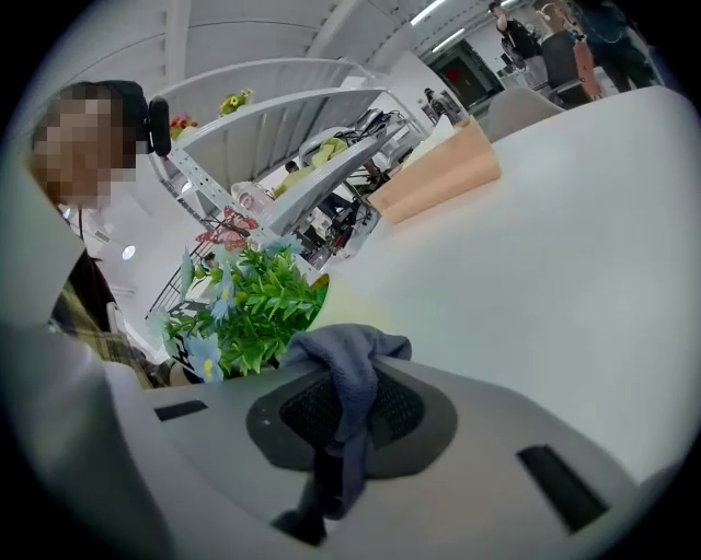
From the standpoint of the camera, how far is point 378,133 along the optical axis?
0.782 metres

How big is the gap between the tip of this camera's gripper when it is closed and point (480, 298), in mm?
110

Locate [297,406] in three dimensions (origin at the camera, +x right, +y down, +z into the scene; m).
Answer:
(-0.027, 0.060, 0.061)

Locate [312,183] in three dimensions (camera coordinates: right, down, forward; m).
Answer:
(-0.156, -0.331, 0.543)

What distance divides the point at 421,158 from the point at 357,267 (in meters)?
0.235

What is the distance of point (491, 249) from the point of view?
0.415ft

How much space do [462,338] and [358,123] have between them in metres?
1.750

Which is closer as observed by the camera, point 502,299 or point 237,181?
point 502,299

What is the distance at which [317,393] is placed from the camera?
2.88 inches

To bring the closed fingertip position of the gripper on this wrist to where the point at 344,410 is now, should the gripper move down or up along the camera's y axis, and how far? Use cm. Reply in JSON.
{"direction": "down", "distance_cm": 3.2}

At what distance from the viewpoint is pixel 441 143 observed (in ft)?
0.574

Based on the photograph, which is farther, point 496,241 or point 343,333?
point 496,241

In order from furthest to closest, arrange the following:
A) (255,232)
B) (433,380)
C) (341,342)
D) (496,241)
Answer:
(255,232), (496,241), (341,342), (433,380)

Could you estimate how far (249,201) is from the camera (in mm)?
453

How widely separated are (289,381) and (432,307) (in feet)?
0.424

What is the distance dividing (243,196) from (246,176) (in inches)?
25.70

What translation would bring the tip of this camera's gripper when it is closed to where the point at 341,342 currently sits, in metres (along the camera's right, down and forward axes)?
(-0.002, -0.012, -0.012)

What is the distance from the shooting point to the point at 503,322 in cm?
8.6

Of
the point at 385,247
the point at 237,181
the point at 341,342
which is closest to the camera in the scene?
the point at 341,342

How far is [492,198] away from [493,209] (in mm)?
25

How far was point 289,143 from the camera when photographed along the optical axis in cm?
96.5

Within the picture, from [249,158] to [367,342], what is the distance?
1127 mm

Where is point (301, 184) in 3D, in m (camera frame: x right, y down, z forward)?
(-0.189, -0.315, 0.519)

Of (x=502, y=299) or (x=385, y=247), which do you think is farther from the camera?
(x=385, y=247)

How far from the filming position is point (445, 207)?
23.5 centimetres

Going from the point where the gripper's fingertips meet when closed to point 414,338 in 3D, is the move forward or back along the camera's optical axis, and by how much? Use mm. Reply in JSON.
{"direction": "forward", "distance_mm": 30}

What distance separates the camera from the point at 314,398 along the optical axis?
72mm
